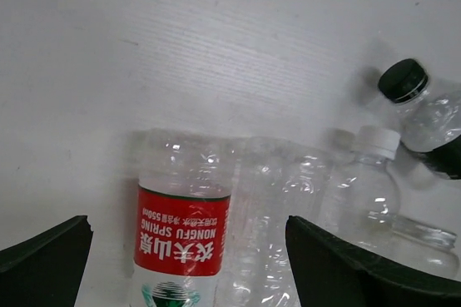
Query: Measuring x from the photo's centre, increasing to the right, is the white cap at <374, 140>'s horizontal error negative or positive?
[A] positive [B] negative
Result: [A]
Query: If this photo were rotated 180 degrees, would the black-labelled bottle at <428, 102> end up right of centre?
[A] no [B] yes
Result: [A]
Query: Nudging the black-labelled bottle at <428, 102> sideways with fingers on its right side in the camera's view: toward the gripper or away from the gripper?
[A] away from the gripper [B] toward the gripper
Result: [B]
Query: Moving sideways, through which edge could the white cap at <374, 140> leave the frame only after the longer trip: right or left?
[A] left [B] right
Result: [A]
